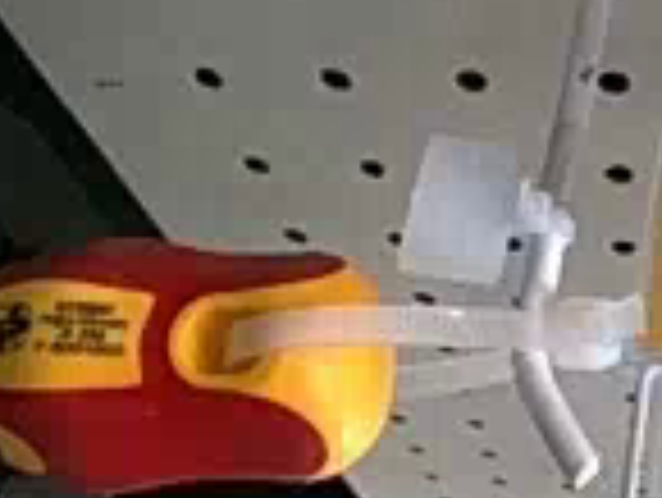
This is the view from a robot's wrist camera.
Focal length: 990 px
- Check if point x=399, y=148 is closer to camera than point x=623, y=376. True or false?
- True
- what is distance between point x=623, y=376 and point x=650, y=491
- 10.5 cm
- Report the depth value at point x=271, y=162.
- 25.1 cm
